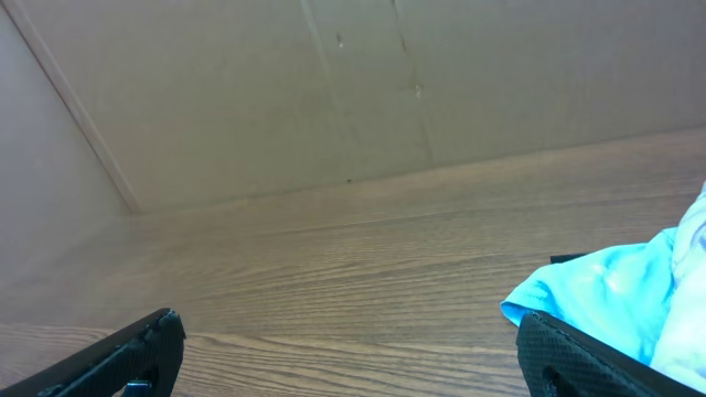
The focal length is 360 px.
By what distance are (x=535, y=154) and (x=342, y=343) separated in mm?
426

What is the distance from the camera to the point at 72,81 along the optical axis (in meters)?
0.848

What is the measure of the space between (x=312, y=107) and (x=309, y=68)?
0.069 meters

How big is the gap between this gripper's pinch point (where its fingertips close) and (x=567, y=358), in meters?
0.050

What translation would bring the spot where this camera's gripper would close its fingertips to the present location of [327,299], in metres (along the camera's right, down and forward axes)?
(-0.026, 0.083, 0.319)

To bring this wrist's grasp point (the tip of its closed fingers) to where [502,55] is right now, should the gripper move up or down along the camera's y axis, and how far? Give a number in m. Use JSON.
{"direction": "up", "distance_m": 0.242}

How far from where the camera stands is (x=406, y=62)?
1.872 ft

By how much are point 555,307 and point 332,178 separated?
19.58 inches

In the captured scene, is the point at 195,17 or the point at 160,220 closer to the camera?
the point at 195,17

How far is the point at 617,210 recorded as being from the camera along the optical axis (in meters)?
0.389

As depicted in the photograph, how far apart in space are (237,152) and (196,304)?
1.236 feet

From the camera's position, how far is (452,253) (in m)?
0.415

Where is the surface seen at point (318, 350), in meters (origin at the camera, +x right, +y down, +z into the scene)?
(-0.031, 0.150, 0.349)

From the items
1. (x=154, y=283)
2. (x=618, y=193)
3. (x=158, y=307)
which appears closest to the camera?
(x=618, y=193)

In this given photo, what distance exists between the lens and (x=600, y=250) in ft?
1.048

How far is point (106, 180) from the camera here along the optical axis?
39.18 inches

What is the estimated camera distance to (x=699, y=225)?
0.985 feet

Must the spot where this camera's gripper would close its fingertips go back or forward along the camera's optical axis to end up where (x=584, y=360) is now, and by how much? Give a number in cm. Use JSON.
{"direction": "back", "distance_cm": 2.5}

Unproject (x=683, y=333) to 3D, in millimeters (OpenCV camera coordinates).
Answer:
(194, 79, 206)

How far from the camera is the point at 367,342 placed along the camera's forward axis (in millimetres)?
338

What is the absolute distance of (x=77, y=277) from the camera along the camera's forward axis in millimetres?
718

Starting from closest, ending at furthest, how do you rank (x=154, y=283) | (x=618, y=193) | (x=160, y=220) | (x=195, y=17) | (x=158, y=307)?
(x=618, y=193) < (x=158, y=307) < (x=154, y=283) < (x=195, y=17) < (x=160, y=220)

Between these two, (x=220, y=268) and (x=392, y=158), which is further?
(x=392, y=158)

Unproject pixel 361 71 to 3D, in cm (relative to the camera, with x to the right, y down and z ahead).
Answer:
(1.9, -21.2, 60.1)

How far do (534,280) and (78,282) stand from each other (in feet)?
2.610

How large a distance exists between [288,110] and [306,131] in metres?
0.051
